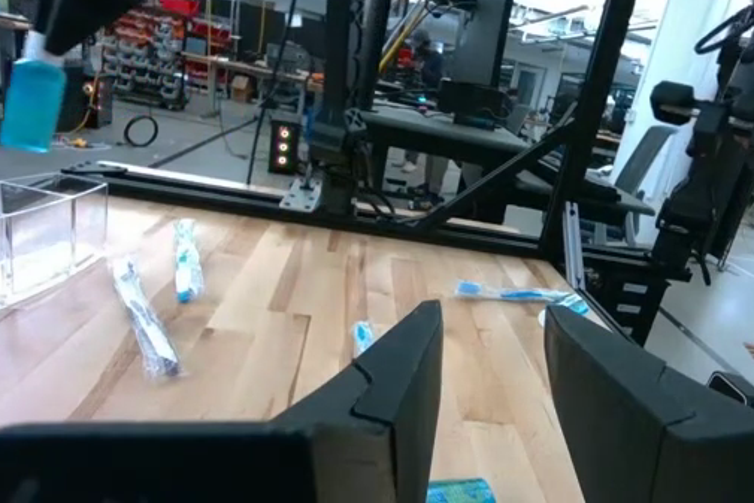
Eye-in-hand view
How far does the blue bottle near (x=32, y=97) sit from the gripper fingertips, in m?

roughly 0.429 m

